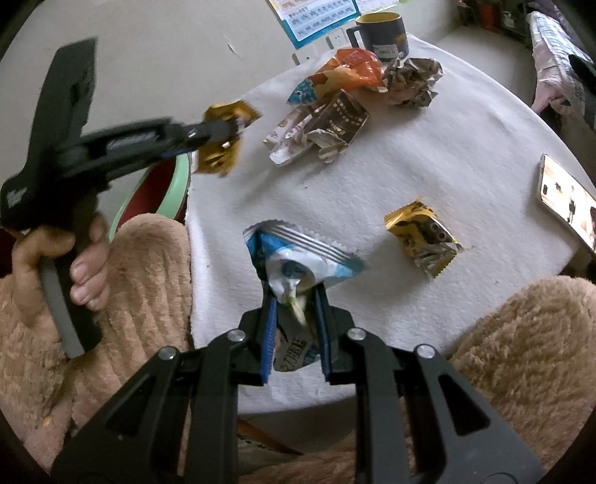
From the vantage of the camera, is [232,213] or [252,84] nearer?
[232,213]

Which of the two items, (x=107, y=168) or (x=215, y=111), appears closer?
(x=107, y=168)

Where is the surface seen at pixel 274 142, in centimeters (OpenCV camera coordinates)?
(-2.7, -11.2, 26.4)

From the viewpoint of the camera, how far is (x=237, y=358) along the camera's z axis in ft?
0.23

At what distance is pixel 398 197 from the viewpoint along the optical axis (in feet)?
0.65

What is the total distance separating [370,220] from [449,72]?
0.30m

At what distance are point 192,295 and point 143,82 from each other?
1.841 ft

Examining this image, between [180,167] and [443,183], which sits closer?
[443,183]

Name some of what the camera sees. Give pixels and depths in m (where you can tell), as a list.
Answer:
- phone (566, 201)
- dark box wrapper (343, 119): 0.237 m
- white tablecloth (428, 148): 0.204 m
- dark mug (383, 29)
- green-rimmed bin (174, 194): 0.324 m
- orange bag (346, 70): 0.228 m

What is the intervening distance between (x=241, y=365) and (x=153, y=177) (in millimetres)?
534

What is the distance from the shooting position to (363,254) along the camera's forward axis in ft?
0.63

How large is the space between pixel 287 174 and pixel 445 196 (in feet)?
0.59

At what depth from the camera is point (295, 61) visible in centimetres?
61.7

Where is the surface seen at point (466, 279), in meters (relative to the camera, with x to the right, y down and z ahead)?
(0.137, 0.037, 0.145)

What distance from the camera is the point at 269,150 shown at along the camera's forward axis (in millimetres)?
302

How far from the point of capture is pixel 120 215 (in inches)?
16.27

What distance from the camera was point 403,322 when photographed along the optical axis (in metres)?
0.16

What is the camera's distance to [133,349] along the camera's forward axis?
164 mm
